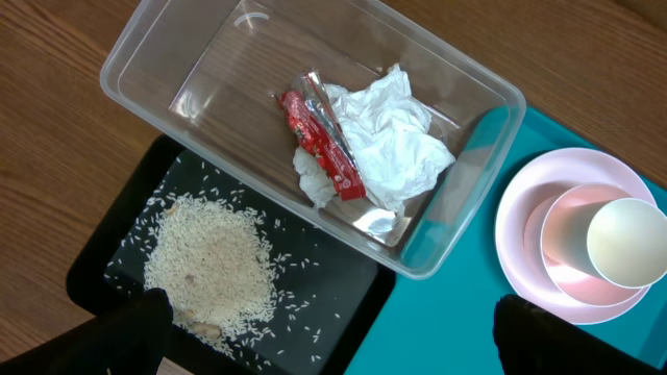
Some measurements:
- How far in the gripper's pointing direction does the shallow black rectangular plastic tray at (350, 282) lie beyond the fingertips?
- approx. 21.0 centimetres
- Estimate the distance between the camera and the red wrapper.
- approx. 32.4 centimetres
- Would moving the gripper 62 centimetres in its pointing direction leave it still before the pink plate at (566, 168)? (Y/N)
- N
- lateral delta fingertips to the red wrapper
- left: 2.0 centimetres
- Does the shallow black rectangular plastic tray appear on the left or right relative to the tool tip?
- right
- Relative to the TCP, is the pink plate at (566, 168) off to the right? (Y/N)
- Y
